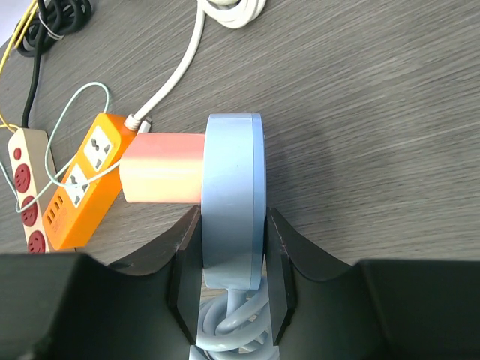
### Panning a tight window horizontally from the orange power strip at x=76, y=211 toward the round pale blue socket: is that a pan to the left or right?
right

### If we want the round pale blue socket and the orange power strip less likely to touch, which way should the orange power strip be nudged sideways in the picture, left or right?
left

### Suppose a depth sensor's output is colored so far things are bright and near things are dark. Which of the orange power strip or the round pale blue socket shows up darker?
the round pale blue socket

